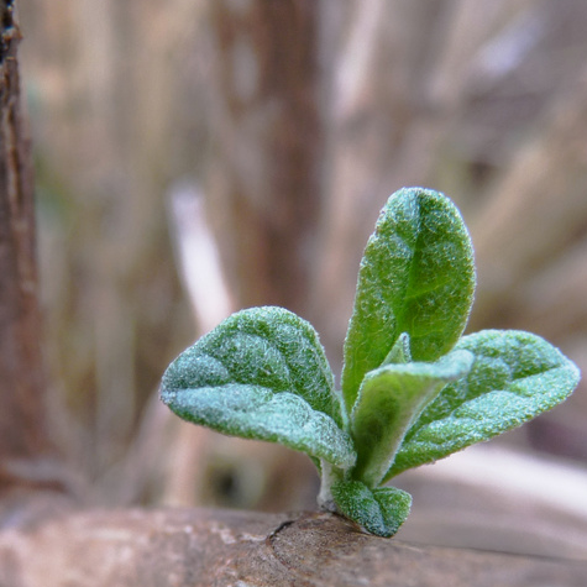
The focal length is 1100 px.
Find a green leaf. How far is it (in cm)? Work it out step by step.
Position in the image: (409, 286)
Endpoints: (350, 409), (444, 195)
Size in pixels = √((444 - 350)² + (409 - 195)²) = 234 px
Physical size ≈ 1.6 cm
Distance from the camera = focal length × physical size / size in pixels = 1100 × 1.6 / 234 = 7.5 cm
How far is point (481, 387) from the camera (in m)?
0.075
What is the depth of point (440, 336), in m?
0.075
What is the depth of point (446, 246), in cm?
7.3
